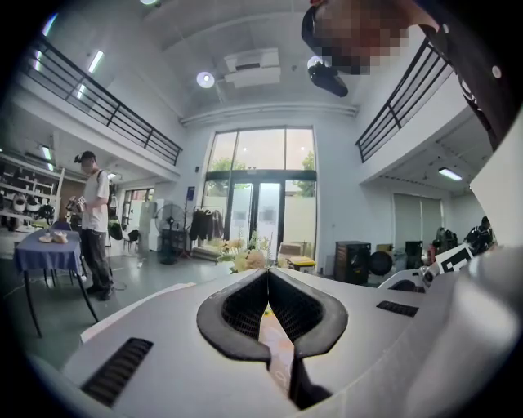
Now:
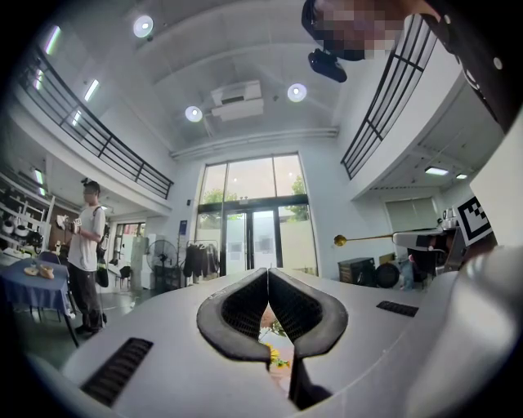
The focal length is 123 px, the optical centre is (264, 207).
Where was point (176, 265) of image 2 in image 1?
[183, 229]
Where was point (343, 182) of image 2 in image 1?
[355, 164]
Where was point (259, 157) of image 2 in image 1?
[271, 127]
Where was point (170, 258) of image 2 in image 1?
[177, 222]
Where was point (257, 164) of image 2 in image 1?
[269, 135]
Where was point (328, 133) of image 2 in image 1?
[346, 111]
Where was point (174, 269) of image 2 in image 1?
[181, 232]
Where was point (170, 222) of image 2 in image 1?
[178, 188]
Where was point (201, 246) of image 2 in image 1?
[207, 212]
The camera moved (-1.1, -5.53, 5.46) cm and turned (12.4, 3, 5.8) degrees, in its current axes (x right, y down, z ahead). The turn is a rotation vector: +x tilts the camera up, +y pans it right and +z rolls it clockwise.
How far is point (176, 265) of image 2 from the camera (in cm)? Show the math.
Same point in image 1: (183, 229)
Lens distortion: too large to triangulate
Depth by eye ≈ 264.4 cm
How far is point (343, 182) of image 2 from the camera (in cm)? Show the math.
Same point in image 1: (355, 164)
Lens distortion: too large to triangulate
Depth by eye ≈ 320.1 cm
